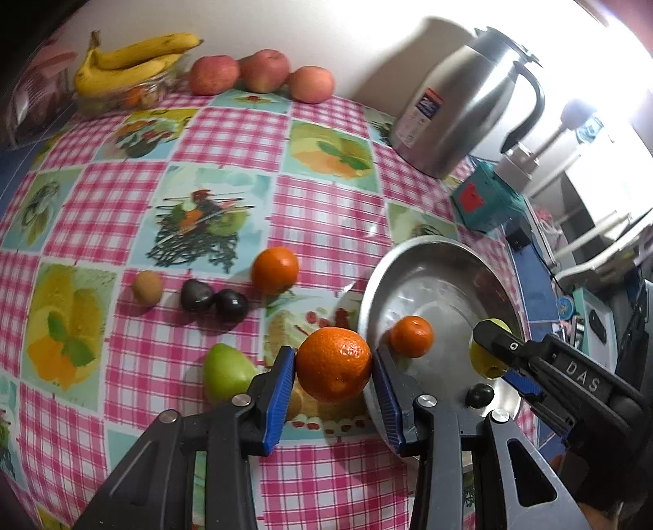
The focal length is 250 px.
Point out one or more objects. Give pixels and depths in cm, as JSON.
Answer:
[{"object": "orange", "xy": [334, 363], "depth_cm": 10.4}]

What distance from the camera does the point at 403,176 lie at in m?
0.314

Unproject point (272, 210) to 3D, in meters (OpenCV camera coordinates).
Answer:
(-0.055, -0.072, 0.222)

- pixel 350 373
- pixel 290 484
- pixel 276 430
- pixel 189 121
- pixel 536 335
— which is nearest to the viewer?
pixel 276 430

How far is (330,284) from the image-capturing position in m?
0.216

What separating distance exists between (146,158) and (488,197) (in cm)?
42.6

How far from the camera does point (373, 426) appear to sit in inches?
7.14

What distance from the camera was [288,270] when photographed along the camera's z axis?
17.3 centimetres

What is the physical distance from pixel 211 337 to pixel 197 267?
2.29 inches

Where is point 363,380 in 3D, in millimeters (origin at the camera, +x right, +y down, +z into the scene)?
(15, 43, 110)

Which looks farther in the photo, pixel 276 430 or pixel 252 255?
pixel 252 255

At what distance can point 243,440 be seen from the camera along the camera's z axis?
60 millimetres

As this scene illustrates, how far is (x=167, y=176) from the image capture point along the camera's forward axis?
19.6cm

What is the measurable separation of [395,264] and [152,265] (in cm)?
20.7

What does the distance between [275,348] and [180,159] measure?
0.220m

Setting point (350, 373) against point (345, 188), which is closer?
point (350, 373)

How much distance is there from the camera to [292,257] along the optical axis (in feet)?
0.585

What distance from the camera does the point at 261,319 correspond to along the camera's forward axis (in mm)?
185
